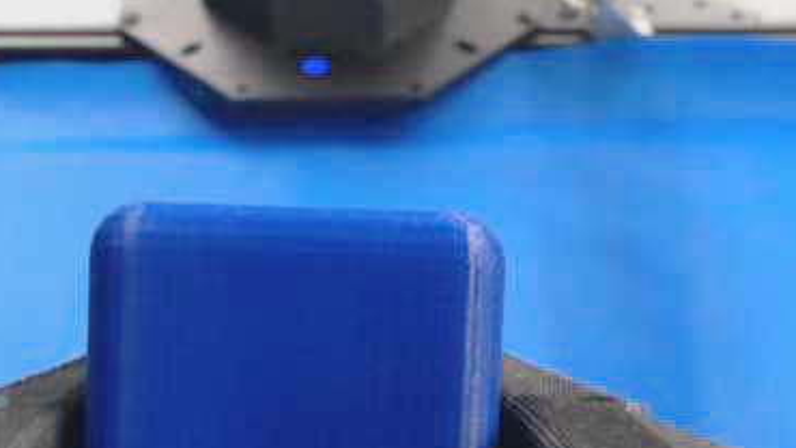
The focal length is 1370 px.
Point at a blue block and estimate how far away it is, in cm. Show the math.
Pixel: (291, 410)
Opposite edges: (86, 408), (499, 423)
Size in pixels = sqrt((499 - 86)^2 + (423 - 408)^2) = 413 px
Real size ≈ 4.2 cm
Distance from the camera = focal length * real size / size in pixels = 1370 * 4.2 / 413 = 13.9 cm
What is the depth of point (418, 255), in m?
0.14
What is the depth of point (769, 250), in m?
0.52
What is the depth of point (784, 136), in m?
0.57
